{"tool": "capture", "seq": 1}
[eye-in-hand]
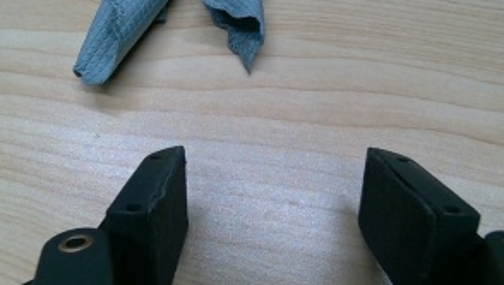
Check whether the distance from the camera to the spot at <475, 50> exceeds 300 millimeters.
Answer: nope
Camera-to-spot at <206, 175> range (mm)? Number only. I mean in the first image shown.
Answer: 114
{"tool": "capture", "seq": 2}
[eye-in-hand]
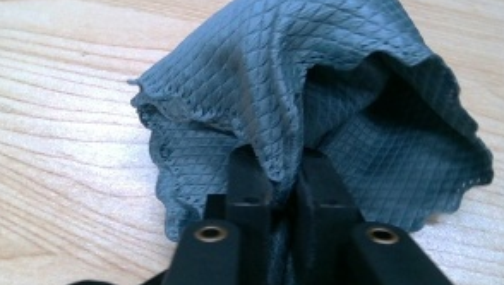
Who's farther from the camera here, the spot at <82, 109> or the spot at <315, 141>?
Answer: spot at <82, 109>
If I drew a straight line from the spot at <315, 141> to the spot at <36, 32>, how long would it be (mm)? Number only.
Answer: 122
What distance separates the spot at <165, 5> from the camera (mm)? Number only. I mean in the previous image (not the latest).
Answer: 157
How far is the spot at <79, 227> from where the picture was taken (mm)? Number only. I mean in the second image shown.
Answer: 109
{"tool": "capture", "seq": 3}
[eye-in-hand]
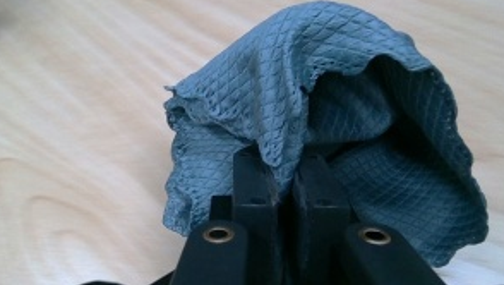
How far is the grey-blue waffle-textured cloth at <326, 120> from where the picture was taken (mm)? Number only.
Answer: 100
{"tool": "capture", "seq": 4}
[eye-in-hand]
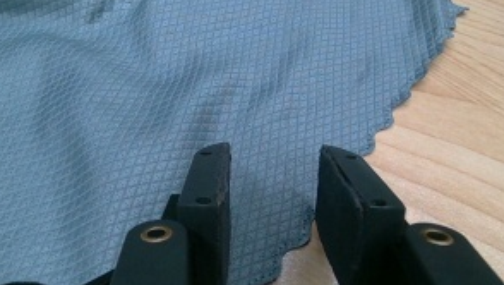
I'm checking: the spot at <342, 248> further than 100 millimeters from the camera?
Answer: nope
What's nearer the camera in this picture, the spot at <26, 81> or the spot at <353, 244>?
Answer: spot at <353, 244>
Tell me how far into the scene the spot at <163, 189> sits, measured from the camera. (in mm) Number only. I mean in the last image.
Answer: 104
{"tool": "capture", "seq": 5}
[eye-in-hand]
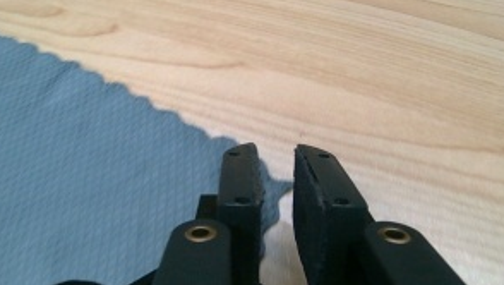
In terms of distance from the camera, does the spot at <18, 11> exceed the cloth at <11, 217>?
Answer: yep
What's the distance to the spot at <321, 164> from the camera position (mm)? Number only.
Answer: 91
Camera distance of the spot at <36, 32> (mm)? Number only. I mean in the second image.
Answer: 148
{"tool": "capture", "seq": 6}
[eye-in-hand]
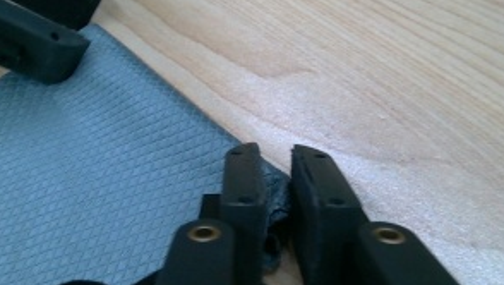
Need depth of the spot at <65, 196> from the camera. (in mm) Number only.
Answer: 104
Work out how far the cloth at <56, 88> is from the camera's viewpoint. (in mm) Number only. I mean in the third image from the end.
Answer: 128
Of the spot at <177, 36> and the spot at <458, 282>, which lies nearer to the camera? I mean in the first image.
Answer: spot at <458, 282>
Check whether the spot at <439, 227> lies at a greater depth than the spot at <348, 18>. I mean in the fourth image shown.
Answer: nope
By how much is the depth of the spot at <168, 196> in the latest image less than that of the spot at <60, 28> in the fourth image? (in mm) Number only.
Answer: 47
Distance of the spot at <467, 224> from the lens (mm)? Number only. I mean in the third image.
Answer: 93
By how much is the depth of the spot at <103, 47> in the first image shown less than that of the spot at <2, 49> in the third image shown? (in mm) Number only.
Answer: 70
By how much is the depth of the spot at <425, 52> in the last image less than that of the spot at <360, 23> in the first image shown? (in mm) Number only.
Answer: 21
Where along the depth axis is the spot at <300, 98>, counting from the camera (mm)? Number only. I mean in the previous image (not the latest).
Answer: 150
